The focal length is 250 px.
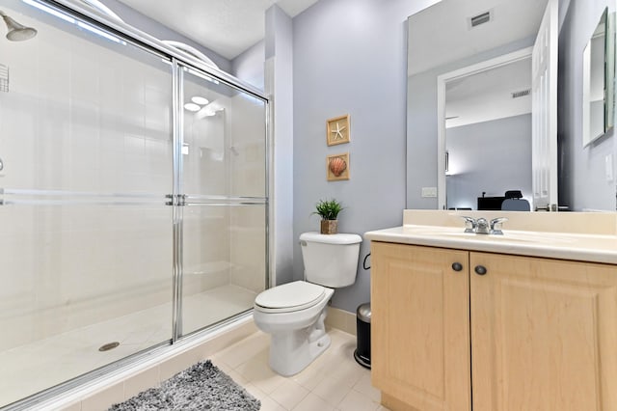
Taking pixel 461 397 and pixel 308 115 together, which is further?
pixel 308 115

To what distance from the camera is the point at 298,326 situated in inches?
52.3

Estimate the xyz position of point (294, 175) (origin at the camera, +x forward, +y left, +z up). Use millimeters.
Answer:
(2189, 124, 269)

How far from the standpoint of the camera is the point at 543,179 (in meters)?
1.17

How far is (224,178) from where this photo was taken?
230 centimetres

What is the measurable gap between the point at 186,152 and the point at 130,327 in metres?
1.34

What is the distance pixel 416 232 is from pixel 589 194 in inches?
26.5

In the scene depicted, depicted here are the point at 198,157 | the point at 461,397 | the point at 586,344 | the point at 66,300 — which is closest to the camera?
the point at 586,344

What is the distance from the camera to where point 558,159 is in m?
1.16

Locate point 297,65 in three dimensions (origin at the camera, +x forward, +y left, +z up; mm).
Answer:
(2162, 97, 1227)

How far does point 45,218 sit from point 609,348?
2700 mm

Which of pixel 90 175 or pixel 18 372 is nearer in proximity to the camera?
pixel 18 372

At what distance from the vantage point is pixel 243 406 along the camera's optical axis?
114 centimetres

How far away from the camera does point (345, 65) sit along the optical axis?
185cm

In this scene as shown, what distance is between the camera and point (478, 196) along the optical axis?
4.38 feet

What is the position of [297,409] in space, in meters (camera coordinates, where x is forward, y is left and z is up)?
(1.14, 0.05, -0.94)

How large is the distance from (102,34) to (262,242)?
66.8 inches

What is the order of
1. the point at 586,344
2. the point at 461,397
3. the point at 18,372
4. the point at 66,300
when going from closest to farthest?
1. the point at 586,344
2. the point at 461,397
3. the point at 18,372
4. the point at 66,300

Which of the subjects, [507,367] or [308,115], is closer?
[507,367]

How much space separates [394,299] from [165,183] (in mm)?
1804

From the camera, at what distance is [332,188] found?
192 centimetres

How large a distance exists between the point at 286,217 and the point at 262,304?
0.92 m

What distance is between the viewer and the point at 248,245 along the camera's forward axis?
2295 millimetres
